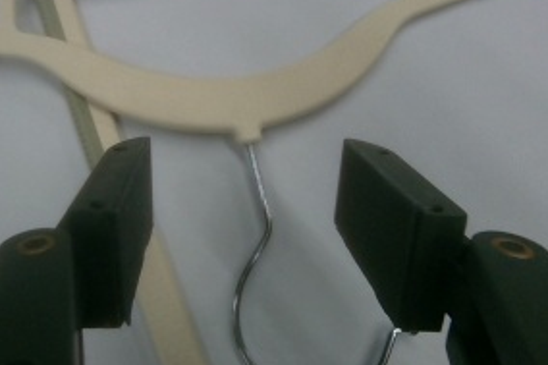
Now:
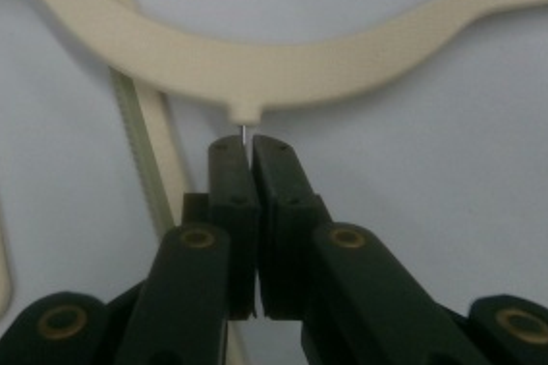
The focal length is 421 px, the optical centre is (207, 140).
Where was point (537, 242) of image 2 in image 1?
hidden
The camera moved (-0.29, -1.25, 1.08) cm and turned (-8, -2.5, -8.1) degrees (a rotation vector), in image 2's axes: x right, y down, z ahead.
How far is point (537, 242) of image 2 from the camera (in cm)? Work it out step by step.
In image 1: hidden, so can't triangulate
Depth by eye ≈ 11.7 cm
